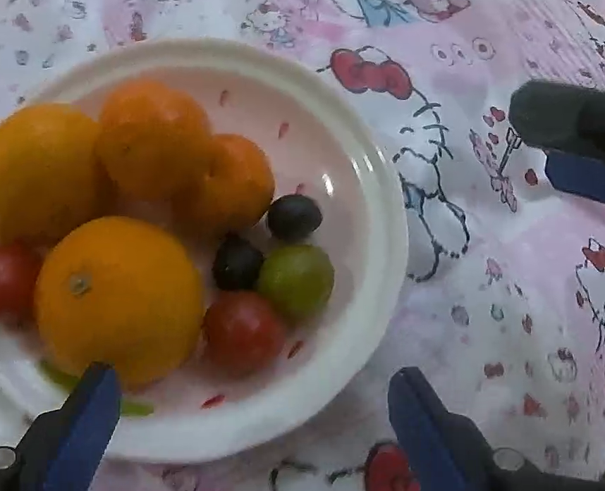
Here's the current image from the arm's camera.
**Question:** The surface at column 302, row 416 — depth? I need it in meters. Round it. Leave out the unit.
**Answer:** 0.14

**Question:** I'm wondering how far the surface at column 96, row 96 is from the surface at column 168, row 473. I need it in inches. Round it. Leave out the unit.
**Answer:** 7

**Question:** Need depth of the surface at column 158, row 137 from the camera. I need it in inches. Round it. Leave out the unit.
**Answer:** 6

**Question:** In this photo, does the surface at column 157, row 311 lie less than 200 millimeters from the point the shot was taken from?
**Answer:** Yes

